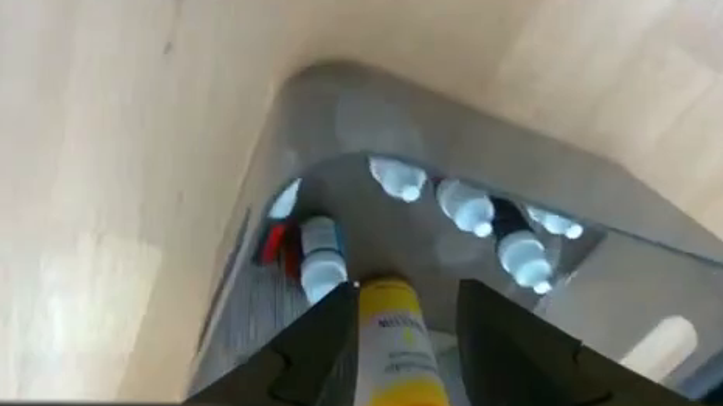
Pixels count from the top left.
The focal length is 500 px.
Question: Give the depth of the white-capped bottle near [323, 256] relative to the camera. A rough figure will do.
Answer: ~19cm

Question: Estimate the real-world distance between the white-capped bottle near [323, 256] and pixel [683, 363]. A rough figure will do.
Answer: ~16cm

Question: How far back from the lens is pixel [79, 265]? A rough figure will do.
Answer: ~22cm

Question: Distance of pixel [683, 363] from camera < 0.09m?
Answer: Nope

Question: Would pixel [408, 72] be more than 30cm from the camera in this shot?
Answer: Nope

